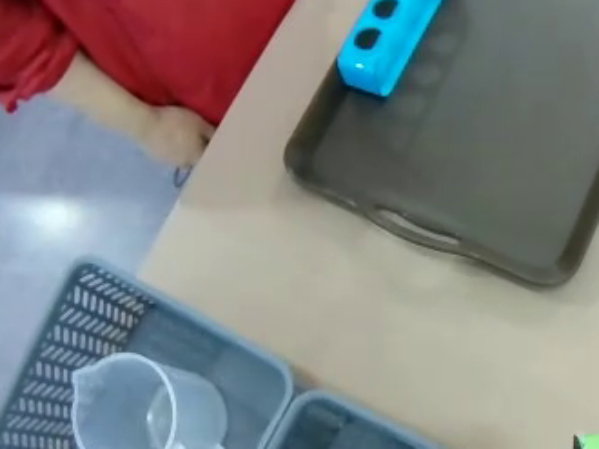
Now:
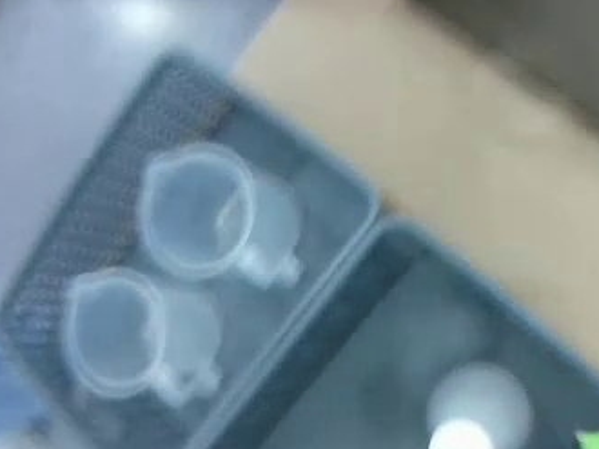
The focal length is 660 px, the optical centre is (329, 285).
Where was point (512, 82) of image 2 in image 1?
[404, 239]
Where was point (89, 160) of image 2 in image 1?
[15, 376]
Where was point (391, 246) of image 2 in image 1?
[313, 419]
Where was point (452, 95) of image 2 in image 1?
[350, 262]
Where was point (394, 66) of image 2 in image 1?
[291, 244]
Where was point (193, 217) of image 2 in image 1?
[121, 419]
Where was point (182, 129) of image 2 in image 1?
[99, 335]
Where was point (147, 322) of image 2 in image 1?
out of view
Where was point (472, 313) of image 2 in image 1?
out of view
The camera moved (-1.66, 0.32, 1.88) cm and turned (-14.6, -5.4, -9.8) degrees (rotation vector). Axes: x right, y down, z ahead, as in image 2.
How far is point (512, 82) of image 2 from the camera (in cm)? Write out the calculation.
In image 1: (404, 239)
Lens distortion: too large to triangulate
Depth ≈ 53.1 cm
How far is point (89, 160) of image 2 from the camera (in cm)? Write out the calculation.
In image 1: (15, 376)
Lens distortion: too large to triangulate
Depth ≈ 50.1 cm
